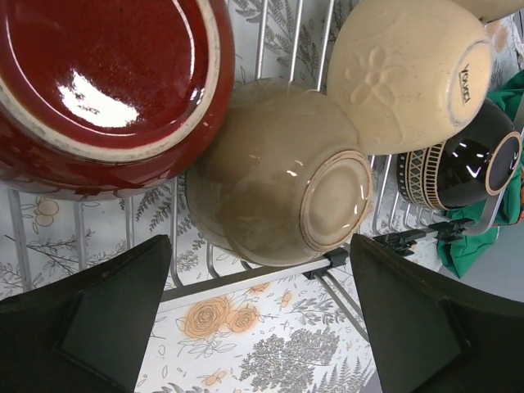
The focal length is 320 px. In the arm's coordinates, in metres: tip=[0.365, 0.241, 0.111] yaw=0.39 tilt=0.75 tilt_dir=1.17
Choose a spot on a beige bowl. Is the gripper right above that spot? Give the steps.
Beige bowl: pixel (279, 188)
Going straight down, the gripper lands at: (251, 235)
Error right in the picture: about 0.010 m
Error up in the picture: about 0.024 m
Picture right, in the arm's axes = (cos(yaw), sin(yaw)) = (cos(0.39), sin(0.39)) = (0.925, 0.380)
Picture up, in the arm's axes = (-sin(yaw), cos(yaw)) = (-0.380, 0.925)
Move = error right * picture right + error up * picture up = 0.010 * (0.925, 0.380) + 0.024 * (-0.380, 0.925) = (0.000, 0.026) m
New position = tip + move = (0.365, 0.241) + (0.000, 0.026) = (0.365, 0.267) m
Distance to move = sqrt(0.000^2 + 0.026^2) = 0.026 m
Lined up (within 0.02 m)? 0.026 >= 0.02, so no
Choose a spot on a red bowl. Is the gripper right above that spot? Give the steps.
Red bowl: pixel (115, 86)
Going straight down, the gripper lands at: (251, 235)
Error right in the picture: about -0.055 m
Error up in the picture: about 0.069 m
Picture right, in the arm's axes = (cos(yaw), sin(yaw)) = (cos(0.39), sin(0.39)) = (0.925, 0.380)
Picture up, in the arm's axes = (-sin(yaw), cos(yaw)) = (-0.380, 0.925)
Move = error right * picture right + error up * picture up = -0.055 * (0.925, 0.380) + 0.069 * (-0.380, 0.925) = (-0.077, 0.043) m
New position = tip + move = (0.365, 0.241) + (-0.077, 0.043) = (0.288, 0.284) m
Distance to move = sqrt((-0.077)^2 + 0.043^2) = 0.088 m
Lined up (within 0.02 m)? 0.088 >= 0.02, so no
